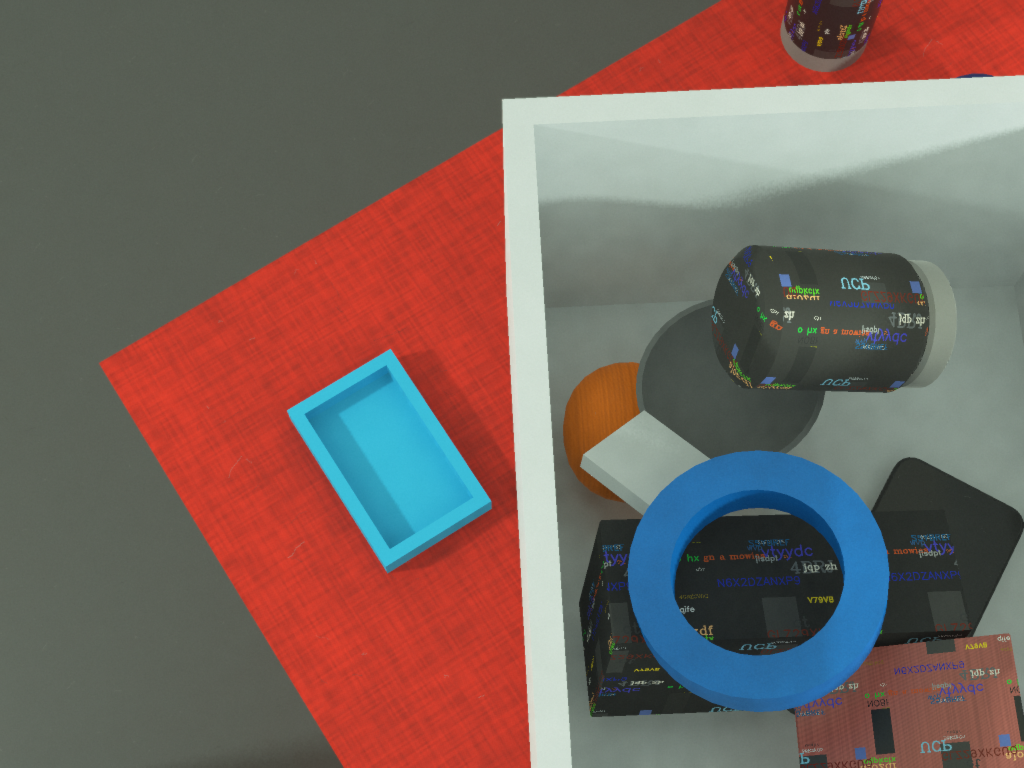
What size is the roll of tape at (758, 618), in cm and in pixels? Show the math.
True span: about 11.6 cm
Opposite edges: (758, 450), (758, 711)
Span in pixels = 711 - 450 = 261 px
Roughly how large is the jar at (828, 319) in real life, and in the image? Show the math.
True span: about 11.4 cm
Opposite edges: (712, 315), (956, 325)
Span in pixels = sqrt((956 - 712)^2 + (325 - 315)^2) = 244 px
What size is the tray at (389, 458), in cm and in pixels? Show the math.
True span: about 10.6 cm
Opposite edges: (340, 379), (440, 539)
Span in pixels = sqrt((440 - 340)^2 + (539 - 379)^2) = 189 px
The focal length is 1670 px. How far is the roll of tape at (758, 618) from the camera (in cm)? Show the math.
Depth = focal length * true span / span in pixels = 1670 * 11.6 / 261 = 74.2 cm
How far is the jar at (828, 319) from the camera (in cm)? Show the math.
Depth = focal length * true span / span in pixels = 1670 * 11.4 / 244 = 78.0 cm
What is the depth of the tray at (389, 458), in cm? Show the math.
Depth = focal length * true span / span in pixels = 1670 * 10.6 / 189 = 93.7 cm
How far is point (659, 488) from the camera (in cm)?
79.2
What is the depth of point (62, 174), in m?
1.713
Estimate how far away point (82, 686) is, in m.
1.539
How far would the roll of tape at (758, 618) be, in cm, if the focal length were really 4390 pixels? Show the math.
Depth = focal length * true span / span in pixels = 4390 * 11.6 / 261 = 195.1 cm
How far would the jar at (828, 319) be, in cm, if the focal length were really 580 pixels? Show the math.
Depth = focal length * true span / span in pixels = 580 * 11.4 / 244 = 27.1 cm
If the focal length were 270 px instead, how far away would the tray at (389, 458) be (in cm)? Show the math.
Depth = focal length * true span / span in pixels = 270 * 10.6 / 189 = 15.1 cm
